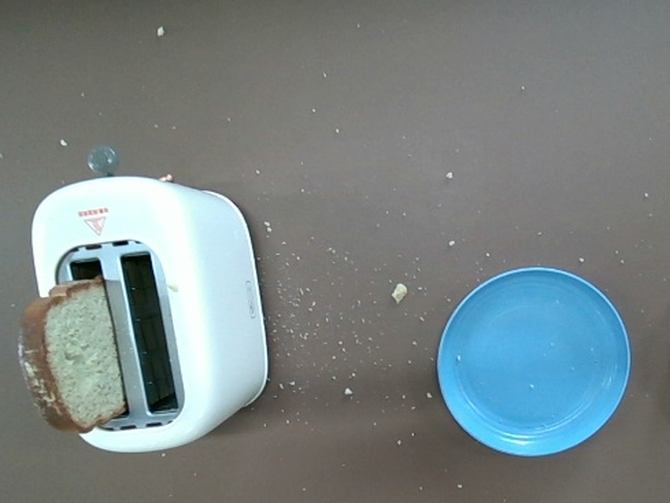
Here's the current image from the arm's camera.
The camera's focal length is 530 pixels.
Question: Does a 30 centimetres opening suffice to grasp the blue plate @ [532, 359] across its width?
Answer: yes

Question: Give me the direct distance from the blue plate @ [532, 359] to the toaster @ [167, 244]. Roughly is fine. Say it as you would aloud.
Answer: thirty-seven centimetres

Question: Which one is more in the foreground, the blue plate @ [532, 359] or the slice @ [70, 361]?
Answer: the slice

